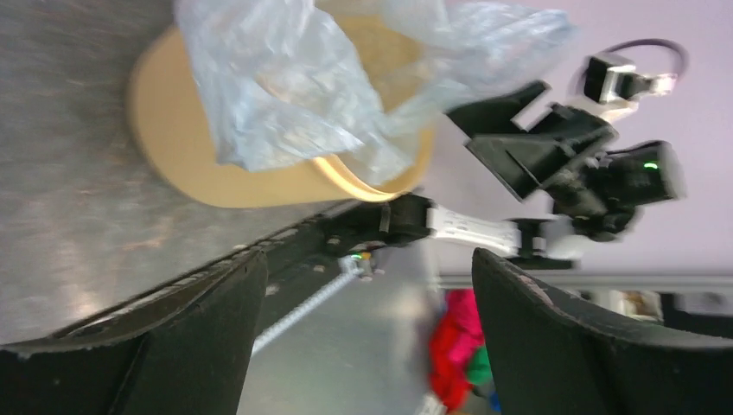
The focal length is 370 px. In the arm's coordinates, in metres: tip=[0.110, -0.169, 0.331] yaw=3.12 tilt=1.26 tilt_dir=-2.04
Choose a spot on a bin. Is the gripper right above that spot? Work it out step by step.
Bin: pixel (168, 124)
Spot straight below the gripper: (90, 263)
Gap right in the picture ≈ 0.031 m
Gap up in the picture ≈ 0.129 m
Picture right, in the arm's axes = (cos(yaw), sin(yaw)) = (cos(3.12), sin(3.12)) = (-1.000, 0.022)
Picture up, in the arm's axes = (-sin(yaw), cos(yaw)) = (-0.022, -1.000)
Move = gap right × picture right + gap up × picture up = 0.031 × (-1.000, 0.022) + 0.129 × (-0.022, -1.000) = (-0.034, -0.128) m
Goal = tip + move = (0.110, -0.169) + (-0.034, -0.128) = (0.076, -0.297) m
Length of the move = √((-0.034)² + (-0.128)²) = 0.132 m
Lined up (within 0.02 m)? 0.132 ≥ 0.02, so no
